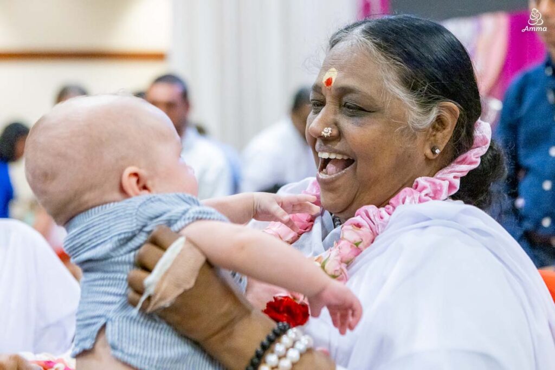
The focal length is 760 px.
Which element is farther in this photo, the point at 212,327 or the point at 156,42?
the point at 156,42

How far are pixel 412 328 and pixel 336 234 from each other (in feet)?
1.51

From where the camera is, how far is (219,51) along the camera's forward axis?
286 inches

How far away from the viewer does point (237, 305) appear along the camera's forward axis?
5.03 ft

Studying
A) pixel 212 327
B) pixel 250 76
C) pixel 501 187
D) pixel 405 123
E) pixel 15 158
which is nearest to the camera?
pixel 212 327

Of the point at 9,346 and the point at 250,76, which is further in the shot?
the point at 250,76

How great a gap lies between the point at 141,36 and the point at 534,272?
8.33 metres

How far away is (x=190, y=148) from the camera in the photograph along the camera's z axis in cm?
519

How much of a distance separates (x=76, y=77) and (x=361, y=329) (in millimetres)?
8142

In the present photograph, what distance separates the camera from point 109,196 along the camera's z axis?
60.0 inches

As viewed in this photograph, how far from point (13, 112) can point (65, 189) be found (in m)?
8.08

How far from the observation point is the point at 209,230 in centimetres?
143

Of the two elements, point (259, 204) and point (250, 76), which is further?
point (250, 76)

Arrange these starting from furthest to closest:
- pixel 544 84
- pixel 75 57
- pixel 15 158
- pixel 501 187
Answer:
pixel 75 57, pixel 15 158, pixel 544 84, pixel 501 187

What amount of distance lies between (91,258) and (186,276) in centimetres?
21

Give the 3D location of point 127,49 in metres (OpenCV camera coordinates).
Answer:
(-1.88, -1.70, 9.46)

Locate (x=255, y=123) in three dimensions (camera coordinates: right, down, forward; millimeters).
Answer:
(-214, -604, 7387)

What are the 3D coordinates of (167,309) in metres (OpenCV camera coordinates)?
(-0.21, 0.24, 1.45)

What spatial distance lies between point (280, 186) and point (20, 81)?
5.34 m

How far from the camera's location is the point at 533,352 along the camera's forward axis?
5.40 feet

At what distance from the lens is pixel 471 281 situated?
1602mm

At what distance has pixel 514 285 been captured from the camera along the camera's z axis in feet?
5.59

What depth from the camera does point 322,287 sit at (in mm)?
1420
